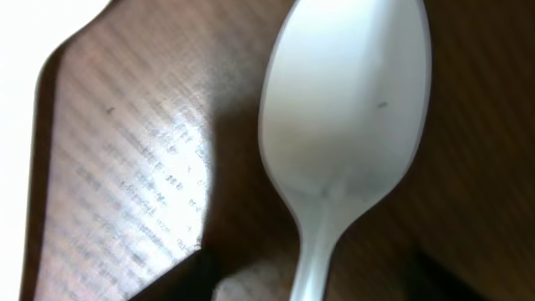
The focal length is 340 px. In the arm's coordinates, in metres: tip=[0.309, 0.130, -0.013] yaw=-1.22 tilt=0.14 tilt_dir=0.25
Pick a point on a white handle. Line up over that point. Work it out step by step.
White handle: at (4, 215)
Spot straight below the gripper: (301, 267)
Error right in the image ≈ -0.081 m
Error up in the image ≈ 0.016 m
Image right, in the arm's axes = (cos(yaw), sin(yaw)) = (cos(-1.22), sin(-1.22)) = (0.344, -0.939)
Image up, in the arm's axes = (-sin(yaw), cos(yaw)) = (0.939, 0.344)
Move = error right · image right + error up · image up = -0.081 · (0.344, -0.939) + 0.016 · (0.939, 0.344) = (-0.013, 0.082) m
Target = tip + move = (0.309, 0.130) + (-0.013, 0.082) = (0.296, 0.212) m
Distance to move = √((-0.013)² + 0.082²) = 0.083 m
Lined up to begin with (within 0.02 m)? 0.083 ≥ 0.02, so no
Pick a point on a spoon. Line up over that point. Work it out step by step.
Spoon: at (345, 97)
Spot straight below the gripper: (301, 267)
Error right in the image ≈ 0.009 m
Error up in the image ≈ 0.049 m
Image right, in the arm's axes = (cos(yaw), sin(yaw)) = (cos(-1.22), sin(-1.22)) = (0.344, -0.939)
Image up, in the arm's axes = (-sin(yaw), cos(yaw)) = (0.939, 0.344)
Move = error right · image right + error up · image up = 0.009 · (0.344, -0.939) + 0.049 · (0.939, 0.344) = (0.049, 0.008) m
Target = tip + move = (0.309, 0.130) + (0.049, 0.008) = (0.358, 0.138) m
Distance to move = √(0.049² + 0.008²) = 0.050 m
Lined up to begin with (within 0.02 m)? 0.050 ≥ 0.02, so no
